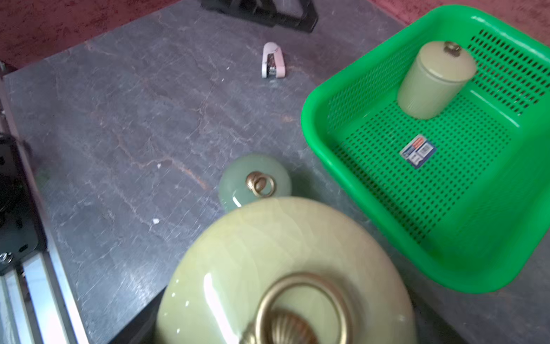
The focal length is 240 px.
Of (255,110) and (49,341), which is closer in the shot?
(49,341)

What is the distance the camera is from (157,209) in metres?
0.346

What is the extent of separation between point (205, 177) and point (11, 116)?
14.30 inches

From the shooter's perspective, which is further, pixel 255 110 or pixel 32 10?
pixel 32 10

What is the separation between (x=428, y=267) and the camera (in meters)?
0.216

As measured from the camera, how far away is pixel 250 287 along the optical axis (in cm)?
6.9

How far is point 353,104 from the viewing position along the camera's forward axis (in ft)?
1.195

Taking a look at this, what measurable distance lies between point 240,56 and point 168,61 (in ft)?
0.462

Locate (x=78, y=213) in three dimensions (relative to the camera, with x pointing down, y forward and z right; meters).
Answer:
(0.054, 0.346, -0.280)

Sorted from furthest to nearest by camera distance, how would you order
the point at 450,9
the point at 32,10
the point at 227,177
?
the point at 32,10 > the point at 450,9 > the point at 227,177

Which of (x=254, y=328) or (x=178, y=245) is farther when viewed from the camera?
(x=178, y=245)

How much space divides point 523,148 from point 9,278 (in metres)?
0.749

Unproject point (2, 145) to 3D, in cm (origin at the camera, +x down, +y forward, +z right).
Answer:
(-3.8, 37.8, -42.3)

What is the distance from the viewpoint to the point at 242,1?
0.542 feet

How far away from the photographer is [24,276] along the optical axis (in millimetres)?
315

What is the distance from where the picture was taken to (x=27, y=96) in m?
0.433

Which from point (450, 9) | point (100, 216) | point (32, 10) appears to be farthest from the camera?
point (32, 10)

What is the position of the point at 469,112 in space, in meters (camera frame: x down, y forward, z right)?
(-0.098, 0.400, 0.341)

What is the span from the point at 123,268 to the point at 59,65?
0.410 metres

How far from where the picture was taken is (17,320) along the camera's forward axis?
11.61 inches

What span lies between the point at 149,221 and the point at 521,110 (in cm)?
60.5

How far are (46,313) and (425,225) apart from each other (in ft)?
1.621

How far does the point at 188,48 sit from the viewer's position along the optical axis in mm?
478
